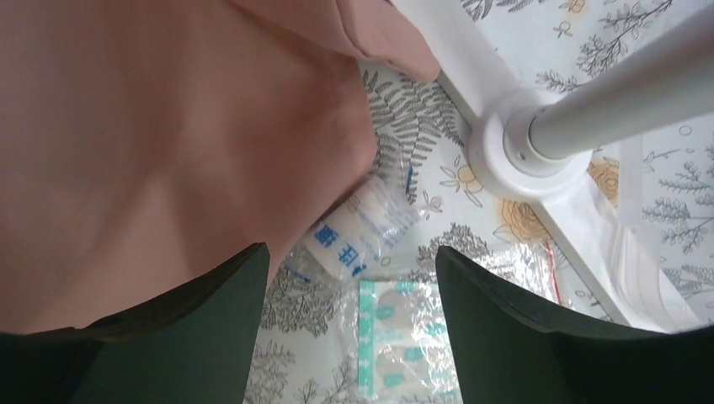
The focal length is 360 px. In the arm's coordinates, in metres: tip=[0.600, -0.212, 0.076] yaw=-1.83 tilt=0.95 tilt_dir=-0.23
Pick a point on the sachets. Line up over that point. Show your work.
Sachets: at (364, 229)
Spot straight below the gripper: (357, 248)
Error right in the image ≈ 0.004 m
Error up in the image ≈ 0.009 m
Image right, in the arm's axes = (cos(yaw), sin(yaw)) = (cos(-1.83), sin(-1.83)) = (-0.256, -0.967)
Image up, in the arm's axes = (-sin(yaw), cos(yaw)) = (0.967, -0.256)
Move = error right * image right + error up * image up = 0.004 * (-0.256, -0.967) + 0.009 * (0.967, -0.256) = (0.008, -0.006) m
Target = tip + move = (0.600, -0.212) + (0.008, -0.006) = (0.608, -0.218) m
Length of the move = sqrt(0.008^2 + (-0.006)^2) = 0.010 m
Lined up to begin with (within 0.02 m)? 0.010 < 0.02, so yes
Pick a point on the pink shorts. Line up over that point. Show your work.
Pink shorts: at (168, 126)
Spot straight below the gripper: (357, 248)
Error right in the image ≈ -0.105 m
Error up in the image ≈ 0.066 m
Image right, in the arm's axes = (cos(yaw), sin(yaw)) = (cos(-1.83), sin(-1.83)) = (-0.256, -0.967)
Image up, in the arm's axes = (-sin(yaw), cos(yaw)) = (0.967, -0.256)
Move = error right * image right + error up * image up = -0.105 * (-0.256, -0.967) + 0.066 * (0.967, -0.256) = (0.091, 0.085) m
Target = tip + move = (0.600, -0.212) + (0.091, 0.085) = (0.691, -0.127) m
Length of the move = sqrt(0.091^2 + 0.085^2) = 0.125 m
Lined up to begin with (within 0.02 m)? 0.125 >= 0.02, so no
